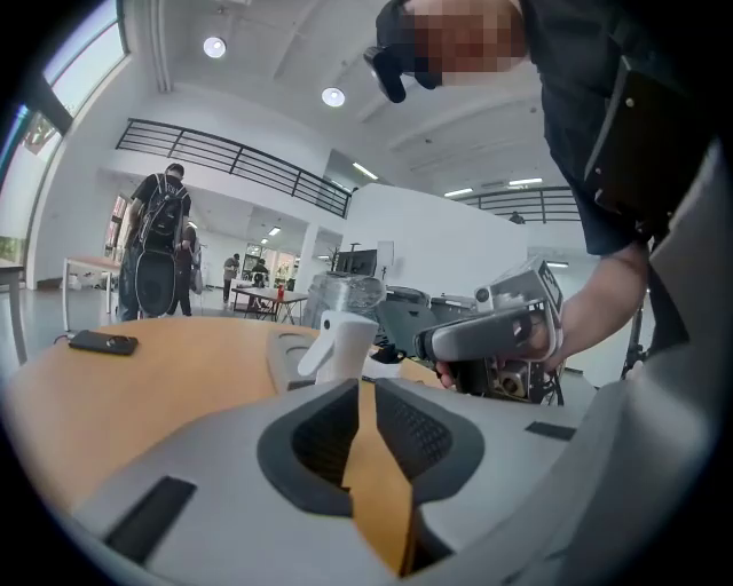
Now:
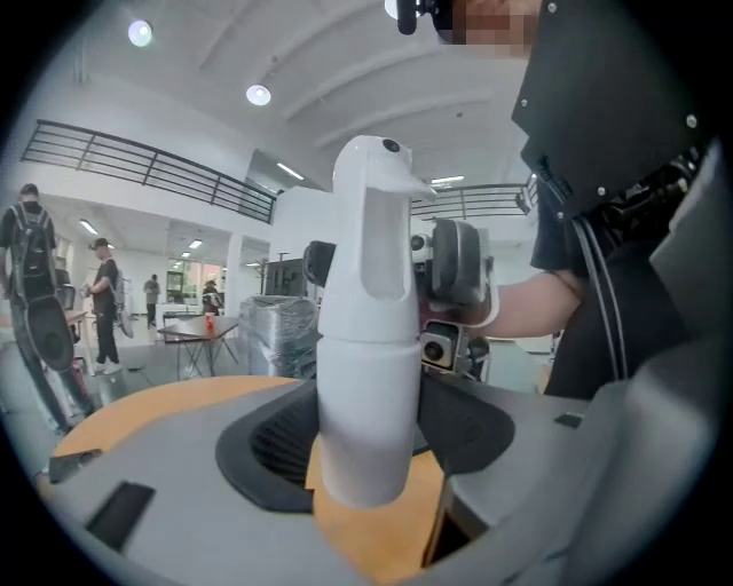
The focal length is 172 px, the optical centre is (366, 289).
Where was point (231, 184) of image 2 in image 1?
[311, 179]
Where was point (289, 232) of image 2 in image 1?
[361, 227]
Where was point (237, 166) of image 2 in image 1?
[316, 163]
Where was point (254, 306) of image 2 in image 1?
[327, 277]
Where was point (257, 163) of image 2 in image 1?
[334, 161]
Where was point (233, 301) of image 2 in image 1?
[302, 285]
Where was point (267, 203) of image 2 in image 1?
[342, 198]
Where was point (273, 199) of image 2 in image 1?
[348, 196]
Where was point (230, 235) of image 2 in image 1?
[307, 225]
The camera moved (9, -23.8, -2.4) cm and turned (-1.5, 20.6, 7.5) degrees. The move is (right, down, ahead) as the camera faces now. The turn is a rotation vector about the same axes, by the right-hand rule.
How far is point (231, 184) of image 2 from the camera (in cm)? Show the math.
Same point in image 1: (311, 179)
Lens distortion: too large to triangulate
Depth by eye ~ 379.3 cm
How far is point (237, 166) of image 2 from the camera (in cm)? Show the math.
Same point in image 1: (316, 163)
Lens distortion: too large to triangulate
Depth by eye ~ 387.0 cm
